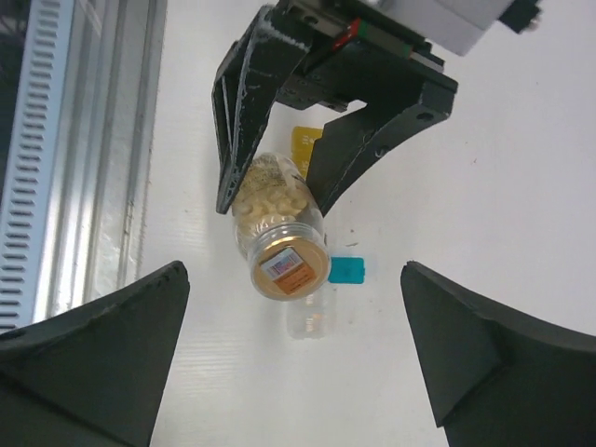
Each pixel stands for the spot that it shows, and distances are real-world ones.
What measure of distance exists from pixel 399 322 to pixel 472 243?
149 millimetres

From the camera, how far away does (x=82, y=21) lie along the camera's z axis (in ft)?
1.23

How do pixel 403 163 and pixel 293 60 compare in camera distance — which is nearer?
pixel 293 60

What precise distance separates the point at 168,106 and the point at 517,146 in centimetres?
47.1

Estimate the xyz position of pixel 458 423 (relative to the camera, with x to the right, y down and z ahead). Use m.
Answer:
(0.043, 0.054, 0.098)

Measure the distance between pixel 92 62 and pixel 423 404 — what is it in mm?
536

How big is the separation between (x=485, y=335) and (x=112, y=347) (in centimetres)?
8.9

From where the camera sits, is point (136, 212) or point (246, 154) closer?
point (246, 154)

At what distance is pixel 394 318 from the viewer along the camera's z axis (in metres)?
0.44

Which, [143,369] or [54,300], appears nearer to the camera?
[143,369]

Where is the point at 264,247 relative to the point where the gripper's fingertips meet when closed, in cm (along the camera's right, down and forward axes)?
(-1.5, -0.8, 1.7)

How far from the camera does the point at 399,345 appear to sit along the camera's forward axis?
0.43m

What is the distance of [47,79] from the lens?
1.188 feet

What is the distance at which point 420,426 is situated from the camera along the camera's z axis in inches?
17.04

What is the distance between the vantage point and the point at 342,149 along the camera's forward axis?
0.700ft

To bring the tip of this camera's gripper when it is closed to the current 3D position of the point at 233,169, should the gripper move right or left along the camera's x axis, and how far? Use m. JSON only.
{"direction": "left", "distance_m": 0.034}

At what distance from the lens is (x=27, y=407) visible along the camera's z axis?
0.06 m

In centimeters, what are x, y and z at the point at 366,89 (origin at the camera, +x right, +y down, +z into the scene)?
(3.5, -7.1, 18.7)

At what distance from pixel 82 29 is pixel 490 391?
1.533 feet

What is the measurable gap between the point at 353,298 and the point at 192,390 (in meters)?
0.20

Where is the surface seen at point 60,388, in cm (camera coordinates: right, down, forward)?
(-4.6, 3.1, 6.9)

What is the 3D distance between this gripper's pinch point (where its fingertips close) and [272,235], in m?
0.03

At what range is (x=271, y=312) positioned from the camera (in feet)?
1.31

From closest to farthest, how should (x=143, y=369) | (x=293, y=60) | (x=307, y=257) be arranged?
(x=143, y=369) < (x=293, y=60) < (x=307, y=257)

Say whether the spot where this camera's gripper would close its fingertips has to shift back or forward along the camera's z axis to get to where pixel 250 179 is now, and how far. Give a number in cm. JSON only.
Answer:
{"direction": "forward", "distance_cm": 5.9}

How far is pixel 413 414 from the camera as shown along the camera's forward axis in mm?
432

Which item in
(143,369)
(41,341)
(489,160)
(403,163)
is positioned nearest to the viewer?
(41,341)
